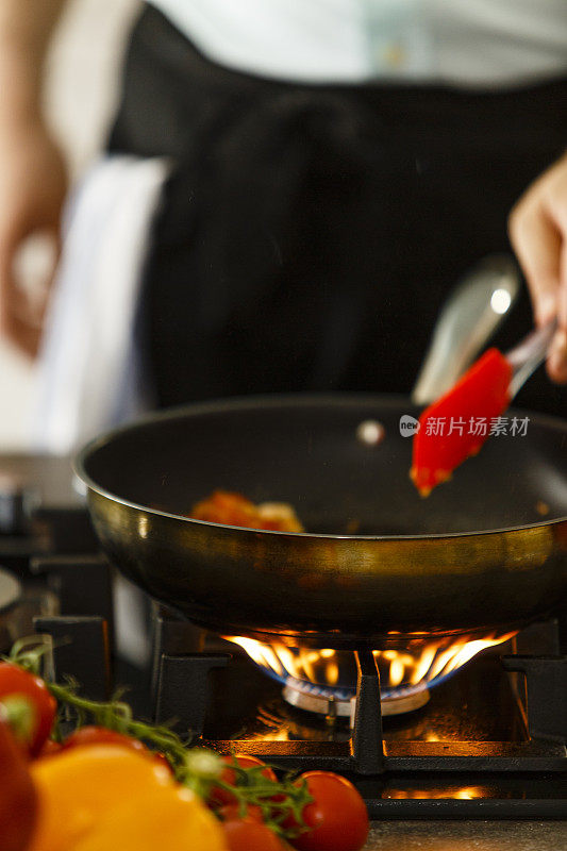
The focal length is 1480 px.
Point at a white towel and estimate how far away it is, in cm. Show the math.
Pixel: (97, 307)
Edges: (69, 452), (127, 156)
Span in pixels = √((127 − 69)² + (452 − 156)²) = 302 px
Actual span ≈ 37.0 cm
Distance from the camera = focal length × actual span ÷ span in pixels = 1480 × 37.0 ÷ 302 = 181.3 cm
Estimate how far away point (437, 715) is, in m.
1.214
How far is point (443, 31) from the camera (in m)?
1.716
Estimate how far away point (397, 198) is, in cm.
179.5
